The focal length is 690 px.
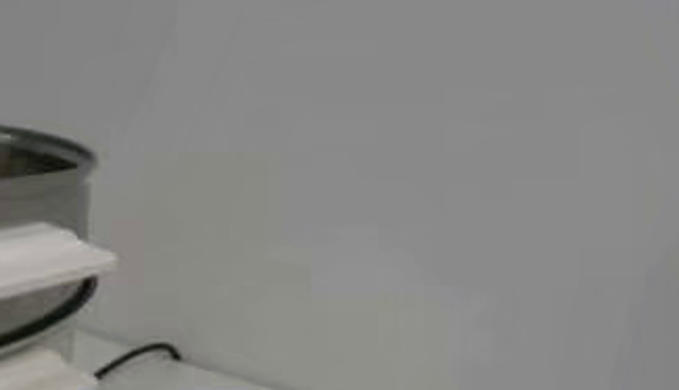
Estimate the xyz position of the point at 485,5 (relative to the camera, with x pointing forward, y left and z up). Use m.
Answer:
(0.509, -0.106, 0.135)

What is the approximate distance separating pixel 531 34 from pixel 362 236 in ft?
0.66

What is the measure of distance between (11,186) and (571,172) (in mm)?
358

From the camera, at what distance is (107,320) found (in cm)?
69.1

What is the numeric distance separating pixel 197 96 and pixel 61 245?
1.113 feet

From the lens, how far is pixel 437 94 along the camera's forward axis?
530 millimetres

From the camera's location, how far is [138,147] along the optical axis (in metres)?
0.66

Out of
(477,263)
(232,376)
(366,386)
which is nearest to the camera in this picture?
(477,263)

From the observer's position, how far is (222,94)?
2.013 feet

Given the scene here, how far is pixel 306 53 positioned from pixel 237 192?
0.13 metres

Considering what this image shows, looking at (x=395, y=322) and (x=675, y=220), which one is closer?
(x=675, y=220)

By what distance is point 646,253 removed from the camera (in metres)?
0.47

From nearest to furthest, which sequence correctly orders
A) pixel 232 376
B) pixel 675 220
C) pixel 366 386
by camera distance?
pixel 675 220 < pixel 366 386 < pixel 232 376

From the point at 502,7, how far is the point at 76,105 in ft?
1.34

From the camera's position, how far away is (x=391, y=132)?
0.55 metres

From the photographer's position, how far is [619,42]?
18.56 inches

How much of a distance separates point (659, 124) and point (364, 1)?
237 millimetres

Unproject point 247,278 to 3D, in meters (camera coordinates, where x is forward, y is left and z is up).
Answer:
(0.616, 0.081, -0.075)

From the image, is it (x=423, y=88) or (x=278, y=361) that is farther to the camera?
(x=278, y=361)

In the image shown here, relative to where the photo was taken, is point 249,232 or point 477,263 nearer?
point 477,263

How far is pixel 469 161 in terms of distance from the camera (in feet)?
1.72

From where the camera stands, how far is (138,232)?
0.66 meters

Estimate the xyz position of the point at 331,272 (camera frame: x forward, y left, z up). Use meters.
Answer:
(0.580, 0.007, -0.065)
